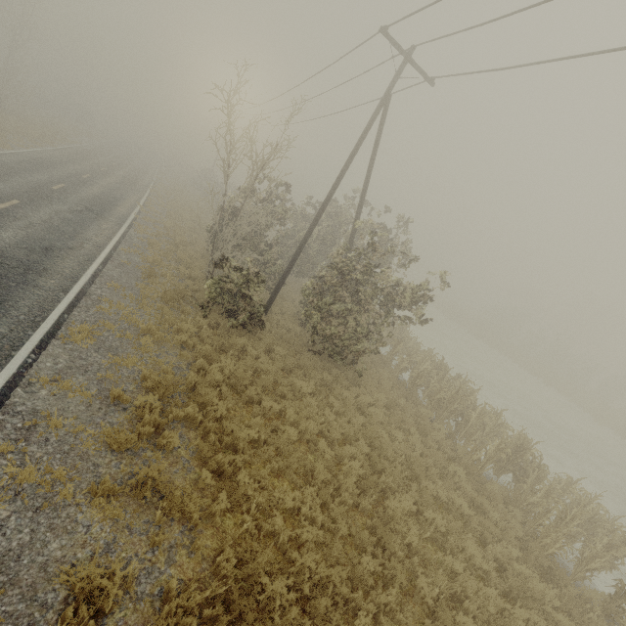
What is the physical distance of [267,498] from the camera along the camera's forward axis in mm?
6219

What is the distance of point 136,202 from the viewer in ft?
72.6

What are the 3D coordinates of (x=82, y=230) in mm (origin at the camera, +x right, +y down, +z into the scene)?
(-9935, -3565, 13500)

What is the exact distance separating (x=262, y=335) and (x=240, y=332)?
1.24 meters

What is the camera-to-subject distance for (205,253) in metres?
19.1

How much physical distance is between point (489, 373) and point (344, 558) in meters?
28.0

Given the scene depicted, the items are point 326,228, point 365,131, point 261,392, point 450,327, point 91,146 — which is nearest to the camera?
point 261,392

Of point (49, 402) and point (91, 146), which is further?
point (91, 146)

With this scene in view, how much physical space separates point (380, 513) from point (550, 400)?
32187 mm

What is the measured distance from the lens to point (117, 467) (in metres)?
5.61

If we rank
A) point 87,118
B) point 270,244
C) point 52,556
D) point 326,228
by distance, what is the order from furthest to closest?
1. point 87,118
2. point 326,228
3. point 270,244
4. point 52,556

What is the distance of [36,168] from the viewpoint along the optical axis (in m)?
18.2

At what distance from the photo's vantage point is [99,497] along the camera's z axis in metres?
5.05

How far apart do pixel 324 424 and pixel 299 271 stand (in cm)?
1282

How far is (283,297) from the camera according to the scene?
57.4ft

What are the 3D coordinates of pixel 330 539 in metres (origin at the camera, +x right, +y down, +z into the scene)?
(0.34, 4.54, 6.28)

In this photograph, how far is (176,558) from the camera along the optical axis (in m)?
4.82

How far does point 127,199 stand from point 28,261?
14444mm

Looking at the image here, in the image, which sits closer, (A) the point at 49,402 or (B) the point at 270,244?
(A) the point at 49,402

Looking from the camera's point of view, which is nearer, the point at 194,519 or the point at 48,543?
the point at 48,543

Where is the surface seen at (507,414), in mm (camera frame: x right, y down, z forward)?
(12513, 6524, 20172)

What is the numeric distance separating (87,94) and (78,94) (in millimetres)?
4639
